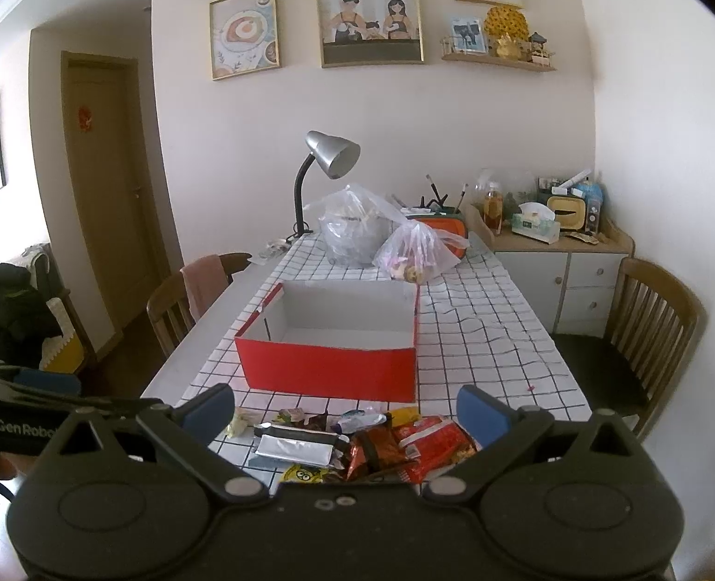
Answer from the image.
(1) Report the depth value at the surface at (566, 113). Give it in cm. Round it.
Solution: Around 107 cm
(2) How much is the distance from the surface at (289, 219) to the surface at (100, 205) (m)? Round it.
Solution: Around 1.64 m
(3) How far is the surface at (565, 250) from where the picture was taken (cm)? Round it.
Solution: Around 99 cm
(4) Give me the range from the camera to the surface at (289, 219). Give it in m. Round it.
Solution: Around 1.33 m
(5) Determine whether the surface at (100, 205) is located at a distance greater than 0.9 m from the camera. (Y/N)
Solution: Y
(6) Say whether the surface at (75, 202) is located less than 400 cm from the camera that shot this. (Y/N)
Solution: Y
